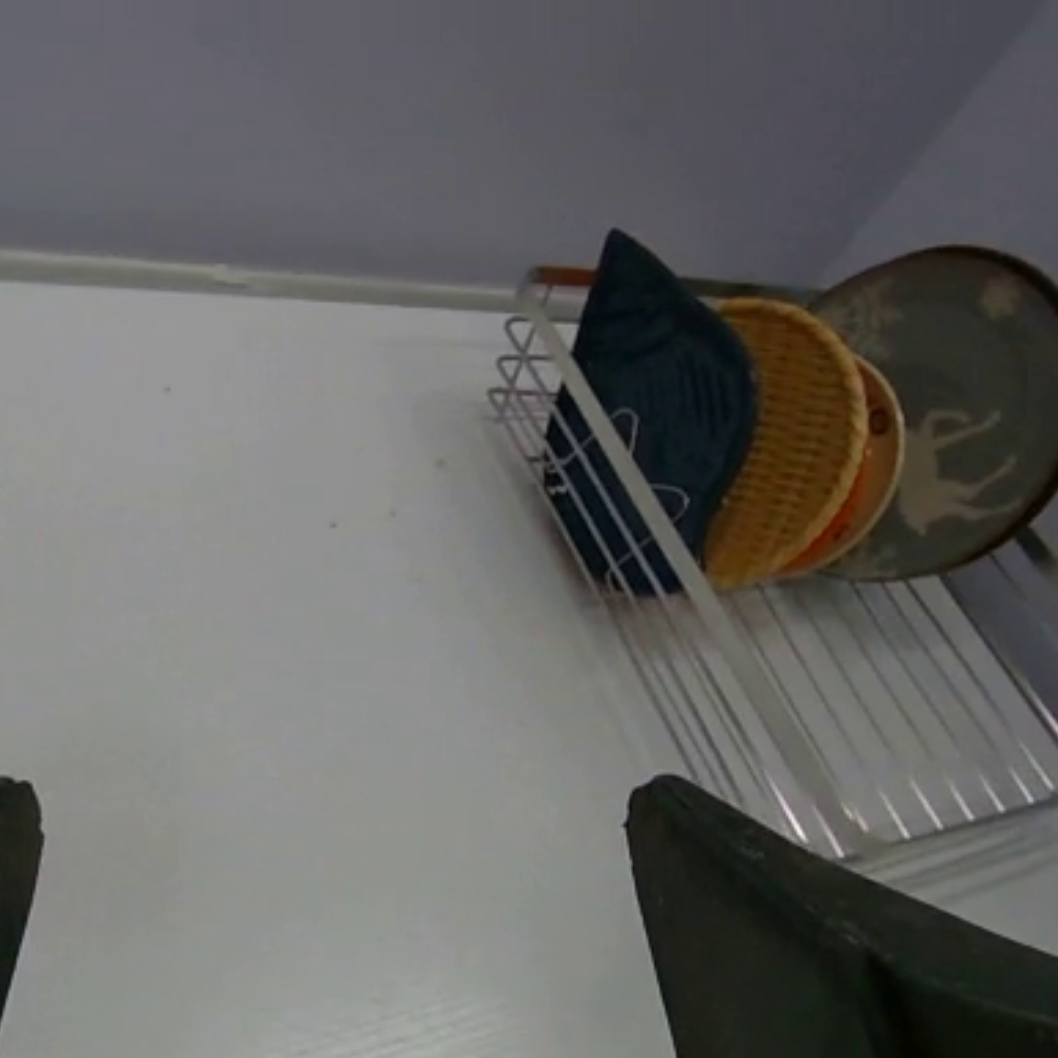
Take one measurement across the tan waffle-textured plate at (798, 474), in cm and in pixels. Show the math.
True size ≈ 15.2 cm
Edge pixels: (783, 570), (795, 309)
Size in pixels = √((795 - 783)² + (570 - 309)²) = 261 px
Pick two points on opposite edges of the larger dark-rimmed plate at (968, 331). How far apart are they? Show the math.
True size ≈ 20.0 cm
Edge pixels: (949, 247), (962, 560)
Size in pixels = √((962 - 949)² + (560 - 247)²) = 313 px
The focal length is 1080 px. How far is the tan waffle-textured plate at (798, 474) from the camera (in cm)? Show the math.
Distance = focal length · true size / size in pixels = 1080 · 15.2 / 261 = 62.9 cm
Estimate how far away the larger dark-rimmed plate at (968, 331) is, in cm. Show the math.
Distance = focal length · true size / size in pixels = 1080 · 20.0 / 313 = 69.0 cm
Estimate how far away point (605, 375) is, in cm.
64.3
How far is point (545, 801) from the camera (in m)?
0.567
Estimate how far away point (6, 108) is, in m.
0.595
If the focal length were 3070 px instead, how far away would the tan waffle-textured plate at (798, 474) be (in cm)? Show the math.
Distance = focal length · true size / size in pixels = 3070 · 15.2 / 261 = 178.8 cm
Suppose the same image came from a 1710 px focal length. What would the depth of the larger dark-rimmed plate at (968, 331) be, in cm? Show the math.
Distance = focal length · true size / size in pixels = 1710 · 20.0 / 313 = 109.3 cm
